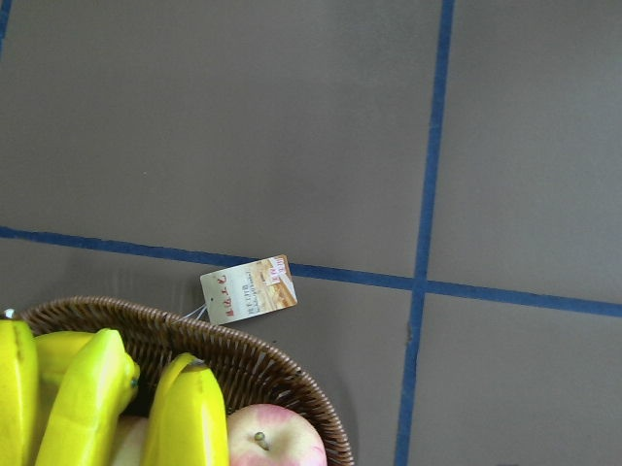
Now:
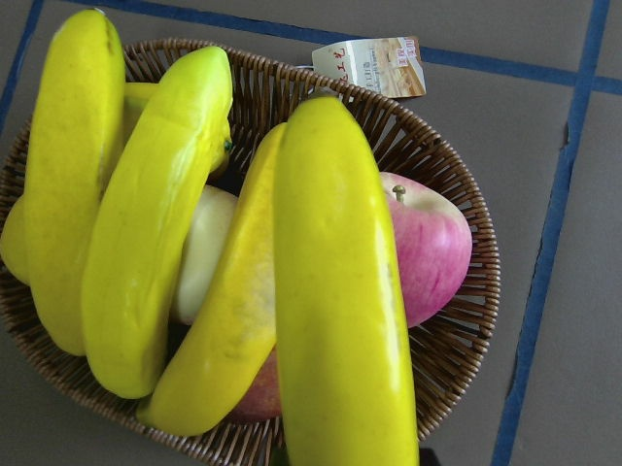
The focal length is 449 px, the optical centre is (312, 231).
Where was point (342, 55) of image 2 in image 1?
[224, 281]
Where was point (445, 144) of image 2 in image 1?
[305, 375]
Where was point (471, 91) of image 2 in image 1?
[333, 299]
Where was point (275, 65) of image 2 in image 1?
[164, 316]
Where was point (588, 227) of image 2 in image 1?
[432, 406]
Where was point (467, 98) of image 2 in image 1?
[330, 305]
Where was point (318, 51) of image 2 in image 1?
[204, 277]
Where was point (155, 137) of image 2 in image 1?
[61, 445]
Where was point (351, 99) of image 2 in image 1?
[228, 338]
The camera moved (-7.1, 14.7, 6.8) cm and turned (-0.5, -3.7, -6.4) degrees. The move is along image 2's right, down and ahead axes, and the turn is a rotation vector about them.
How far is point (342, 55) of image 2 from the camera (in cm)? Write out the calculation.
Same point in image 1: (224, 281)
Lens distortion: small
With the camera's turn undone = (224, 281) rotated by (0.5, 3.7, 6.4) degrees = (249, 268)
Parallax in y = 268 - 55 = 213 px
Pixels from centre = 268 - 231 = 37 px
Depth = (focal length × move down - pixels from centre × move ahead) / parallax = (449 × 14.7 - 37 × 6.8) / 213 = (6600.3 - 251.6) / 213 = 6348.7 / 213 = 29.8 cm
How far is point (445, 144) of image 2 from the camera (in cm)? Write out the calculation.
Same point in image 1: (305, 375)
Lens distortion: small
With the camera's turn undone = (305, 375) rotated by (0.5, 3.7, 6.4) degrees = (318, 371)
Parallax in y = 371 - 144 = 227 px
Pixels from centre = 371 - 231 = 140 px
Depth = (focal length × move down - pixels from centre × move ahead) / parallax = (449 × 14.7 - 140 × 6.8) / 227 = (6600.3 - 952) / 227 = 5648.3 / 227 = 24.9 cm
